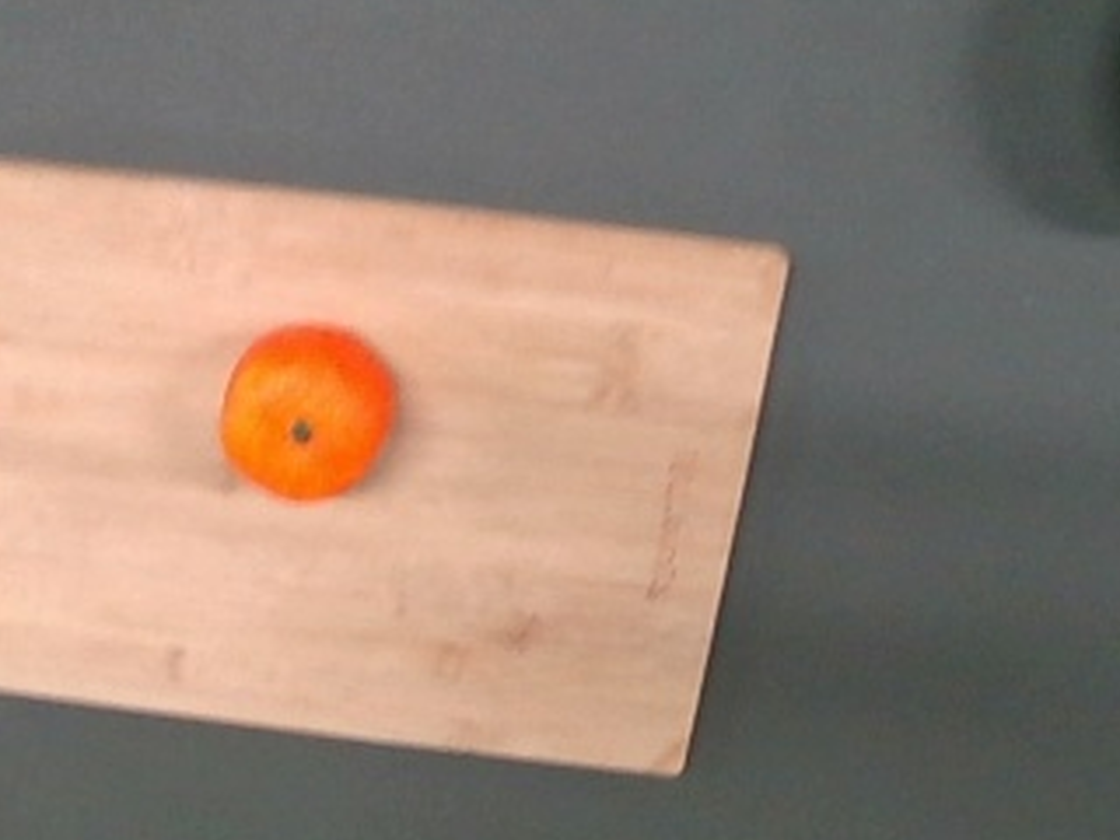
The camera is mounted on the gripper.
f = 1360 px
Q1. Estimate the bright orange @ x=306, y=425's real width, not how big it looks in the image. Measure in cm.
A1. 6.3 centimetres

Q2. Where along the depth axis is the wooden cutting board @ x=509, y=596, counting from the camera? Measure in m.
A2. 0.586 metres

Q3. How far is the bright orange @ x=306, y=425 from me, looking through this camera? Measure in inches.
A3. 20.1 inches

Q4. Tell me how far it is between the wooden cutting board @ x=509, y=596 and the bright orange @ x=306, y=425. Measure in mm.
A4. 134 millimetres

